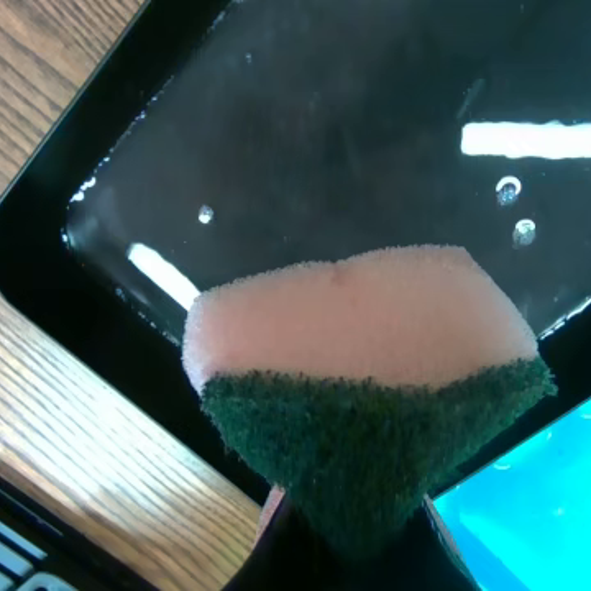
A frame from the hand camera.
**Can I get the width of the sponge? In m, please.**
0.046 metres

